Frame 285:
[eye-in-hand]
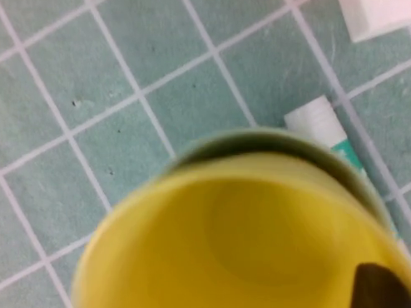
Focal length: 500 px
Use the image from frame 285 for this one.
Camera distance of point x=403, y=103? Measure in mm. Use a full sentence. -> The camera sees point x=403, y=103 at a depth of 234 millimeters.
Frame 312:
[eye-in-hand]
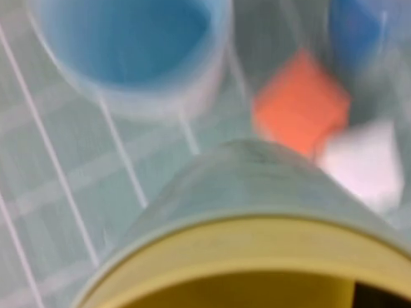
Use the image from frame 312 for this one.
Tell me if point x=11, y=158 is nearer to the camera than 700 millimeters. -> Yes.
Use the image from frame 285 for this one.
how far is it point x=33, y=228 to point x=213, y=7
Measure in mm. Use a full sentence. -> Going straight from point x=33, y=228 to point x=213, y=7 covers 141 millimeters.
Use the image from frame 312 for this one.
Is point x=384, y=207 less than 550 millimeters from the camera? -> Yes.
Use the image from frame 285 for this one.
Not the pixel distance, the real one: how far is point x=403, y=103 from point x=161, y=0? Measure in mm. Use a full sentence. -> A string stretched from point x=403, y=103 to point x=161, y=0 would measure 123 millimeters.
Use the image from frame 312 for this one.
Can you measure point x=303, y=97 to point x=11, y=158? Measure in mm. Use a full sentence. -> A straight line from point x=303, y=97 to point x=11, y=158 would be 182 millimeters long.
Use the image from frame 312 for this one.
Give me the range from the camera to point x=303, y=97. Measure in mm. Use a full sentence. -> The camera's distance to point x=303, y=97 comes out to 273 millimeters.
